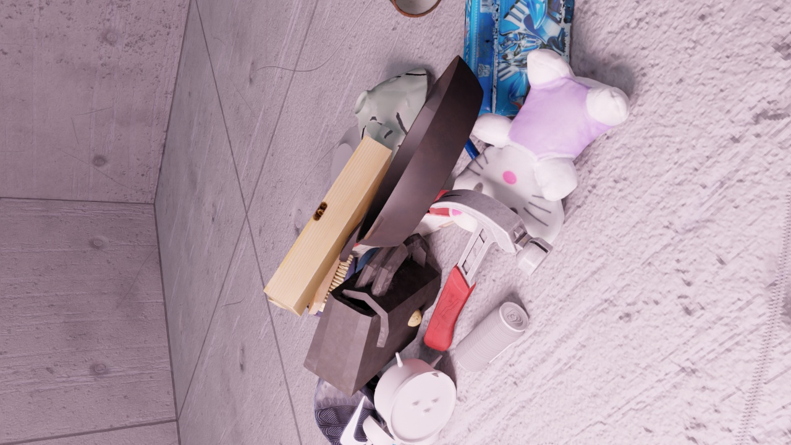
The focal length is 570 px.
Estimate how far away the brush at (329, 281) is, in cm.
89.6
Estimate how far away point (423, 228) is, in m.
0.839
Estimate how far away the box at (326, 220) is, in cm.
84.6
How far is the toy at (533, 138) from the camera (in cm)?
59.9
